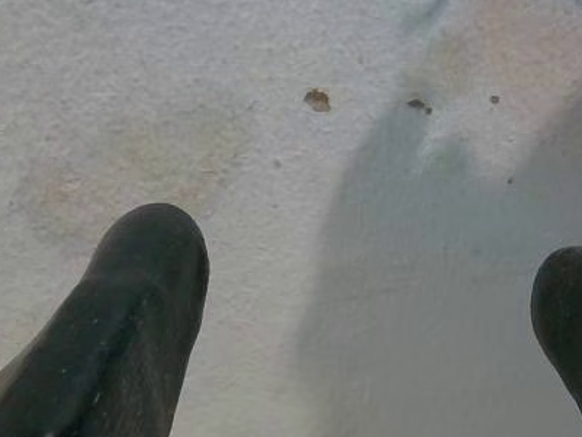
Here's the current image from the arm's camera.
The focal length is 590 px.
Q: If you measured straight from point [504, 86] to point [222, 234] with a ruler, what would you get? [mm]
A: Approximately 111 millimeters.
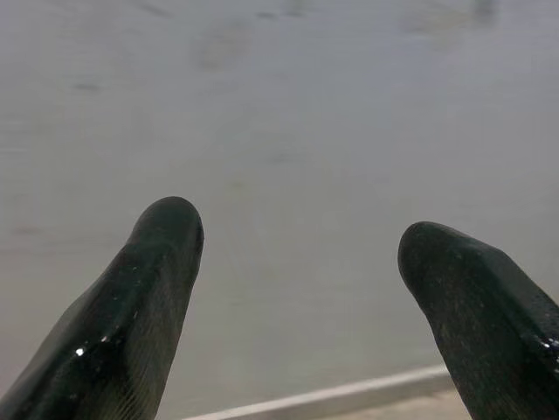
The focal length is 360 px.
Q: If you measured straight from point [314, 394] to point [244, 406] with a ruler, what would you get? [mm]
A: Approximately 164 millimeters.
